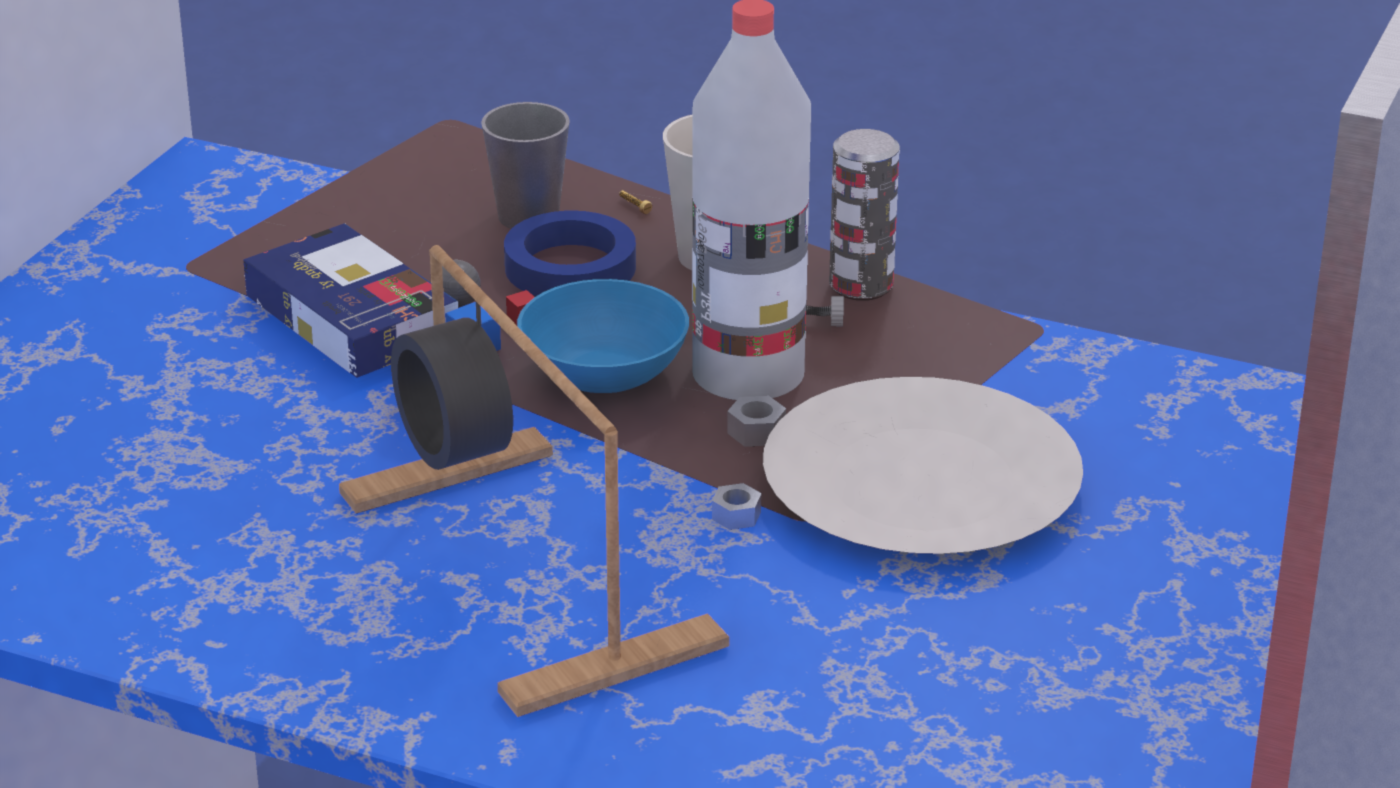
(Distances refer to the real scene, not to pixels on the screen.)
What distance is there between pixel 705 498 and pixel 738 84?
0.997 feet

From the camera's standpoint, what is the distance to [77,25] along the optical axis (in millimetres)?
2418

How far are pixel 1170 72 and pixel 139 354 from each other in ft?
8.288

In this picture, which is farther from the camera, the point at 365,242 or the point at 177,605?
the point at 365,242

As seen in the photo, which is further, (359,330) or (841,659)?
(359,330)

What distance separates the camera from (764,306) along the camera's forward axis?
219.6 centimetres

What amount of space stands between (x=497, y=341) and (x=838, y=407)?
28.6 cm

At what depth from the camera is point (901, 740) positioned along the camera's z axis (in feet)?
6.200

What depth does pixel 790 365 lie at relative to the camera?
7.343ft

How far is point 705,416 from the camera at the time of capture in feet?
7.283

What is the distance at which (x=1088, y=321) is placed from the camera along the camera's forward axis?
3.846m

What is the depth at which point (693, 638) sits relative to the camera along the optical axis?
77.27 inches

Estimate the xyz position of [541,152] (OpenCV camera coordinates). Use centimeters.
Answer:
(-13.2, -20.2, 242.0)

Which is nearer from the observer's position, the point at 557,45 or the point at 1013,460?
the point at 1013,460

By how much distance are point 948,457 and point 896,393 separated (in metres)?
0.081

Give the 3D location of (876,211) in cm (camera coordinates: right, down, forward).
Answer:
(14.1, -14.6, 232.2)

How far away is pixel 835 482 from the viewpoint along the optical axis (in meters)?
2.136
